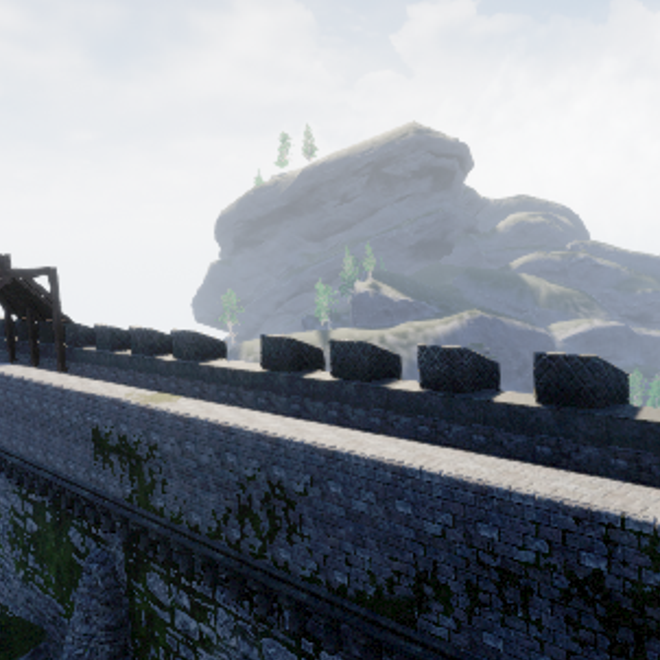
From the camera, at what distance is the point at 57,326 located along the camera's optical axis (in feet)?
97.2

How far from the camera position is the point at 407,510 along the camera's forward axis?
32.9 ft

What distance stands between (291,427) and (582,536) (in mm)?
6104

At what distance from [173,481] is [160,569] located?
3383mm

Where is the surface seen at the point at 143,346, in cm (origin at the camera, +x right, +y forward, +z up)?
(-641, 2534, -55)

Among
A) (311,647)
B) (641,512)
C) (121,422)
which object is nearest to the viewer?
(641,512)

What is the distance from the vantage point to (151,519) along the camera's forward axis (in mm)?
16286

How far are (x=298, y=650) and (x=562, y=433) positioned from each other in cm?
643

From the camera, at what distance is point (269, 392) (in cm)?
1934

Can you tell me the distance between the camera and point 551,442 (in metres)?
12.6

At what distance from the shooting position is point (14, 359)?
34.4 meters

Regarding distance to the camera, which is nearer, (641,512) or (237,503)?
(641,512)

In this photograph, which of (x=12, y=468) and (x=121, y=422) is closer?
(x=121, y=422)

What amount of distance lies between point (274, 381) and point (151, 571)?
5541 millimetres

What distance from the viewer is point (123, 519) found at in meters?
18.3

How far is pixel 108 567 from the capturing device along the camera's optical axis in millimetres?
19480

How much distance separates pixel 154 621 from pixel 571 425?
11822mm

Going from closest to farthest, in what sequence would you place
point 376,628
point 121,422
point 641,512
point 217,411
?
point 641,512
point 376,628
point 217,411
point 121,422

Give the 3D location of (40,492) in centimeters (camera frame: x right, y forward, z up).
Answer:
(-888, 2293, -506)

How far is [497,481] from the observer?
8840mm

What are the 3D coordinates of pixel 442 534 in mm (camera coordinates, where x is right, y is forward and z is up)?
(1586, 9557, -2809)

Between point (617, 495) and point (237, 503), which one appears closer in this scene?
point (617, 495)

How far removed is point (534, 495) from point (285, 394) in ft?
36.4
